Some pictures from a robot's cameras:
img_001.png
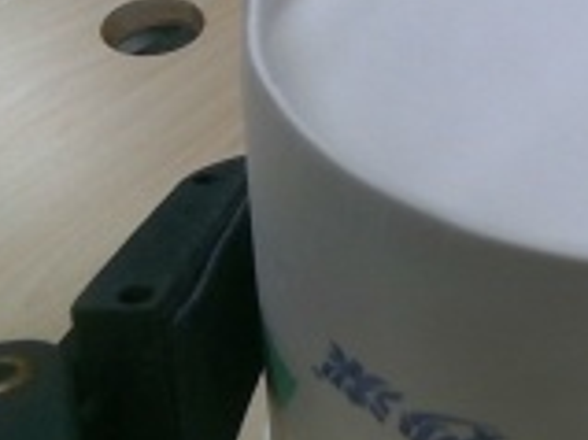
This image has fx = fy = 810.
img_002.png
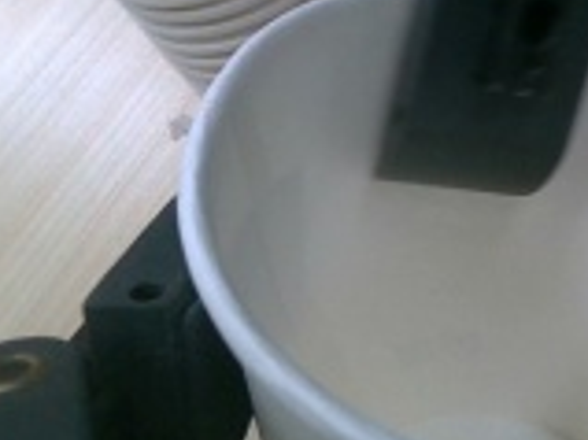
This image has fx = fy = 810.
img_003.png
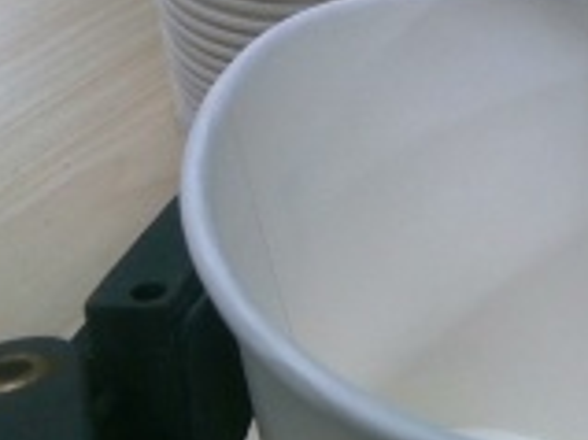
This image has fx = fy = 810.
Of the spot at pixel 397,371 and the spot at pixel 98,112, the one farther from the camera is the spot at pixel 98,112.
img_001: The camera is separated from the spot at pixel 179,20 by 415 mm.
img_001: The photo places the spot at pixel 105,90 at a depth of 378 mm.
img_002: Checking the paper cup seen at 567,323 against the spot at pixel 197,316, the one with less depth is the spot at pixel 197,316.
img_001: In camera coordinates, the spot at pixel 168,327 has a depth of 73 mm.
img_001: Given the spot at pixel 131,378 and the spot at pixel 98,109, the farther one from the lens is the spot at pixel 98,109.
